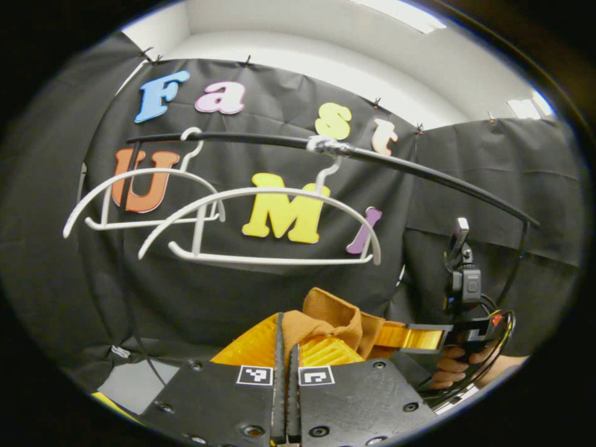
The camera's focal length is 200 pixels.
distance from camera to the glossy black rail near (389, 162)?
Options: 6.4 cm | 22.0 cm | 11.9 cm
22.0 cm
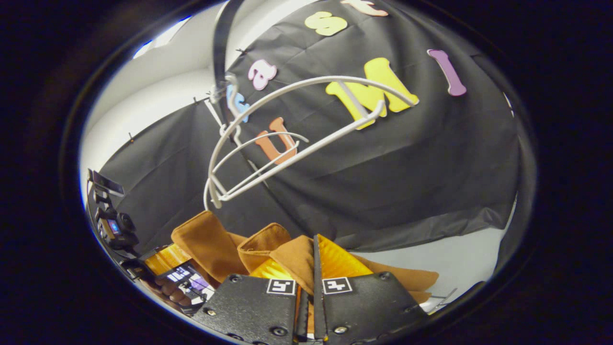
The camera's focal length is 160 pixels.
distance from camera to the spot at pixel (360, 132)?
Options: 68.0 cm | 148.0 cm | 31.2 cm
68.0 cm
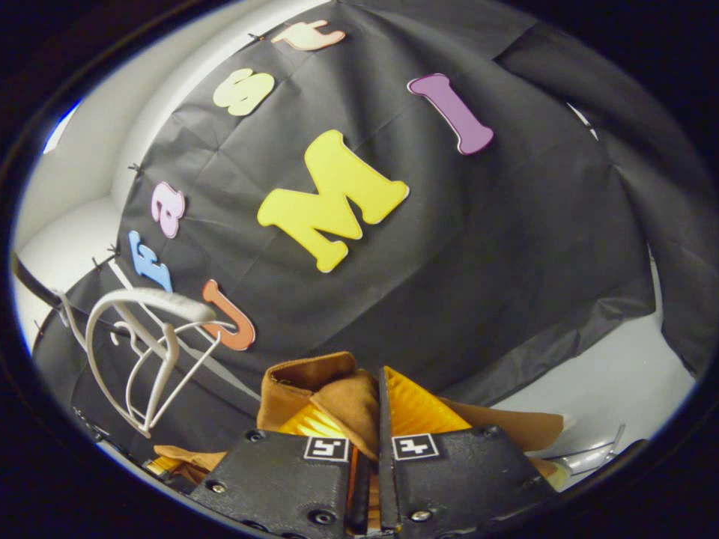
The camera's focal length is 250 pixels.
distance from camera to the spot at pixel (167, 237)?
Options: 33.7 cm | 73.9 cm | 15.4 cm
73.9 cm
